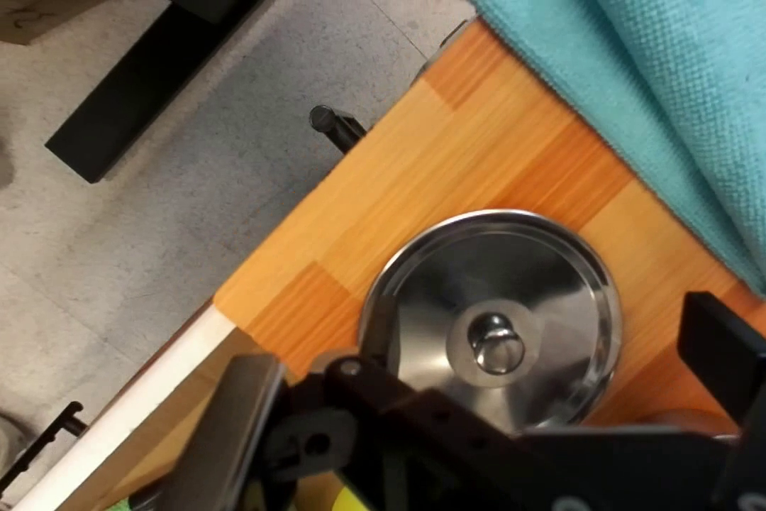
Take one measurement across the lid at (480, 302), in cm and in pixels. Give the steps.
True size ≈ 9.4 cm
Edges: (390, 259), (615, 368)
Size in pixels = sqrt((615 - 390)^2 + (368 - 259)^2) = 250 px
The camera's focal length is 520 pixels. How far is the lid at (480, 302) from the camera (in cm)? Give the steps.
Distance = focal length * true size / size in pixels = 520 * 9.4 / 250 = 19.6 cm
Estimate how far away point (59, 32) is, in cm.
66.9
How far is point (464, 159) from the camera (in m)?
0.179
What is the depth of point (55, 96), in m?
0.686
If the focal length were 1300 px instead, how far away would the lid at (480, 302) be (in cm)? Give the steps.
Distance = focal length * true size / size in pixels = 1300 * 9.4 / 250 = 48.9 cm
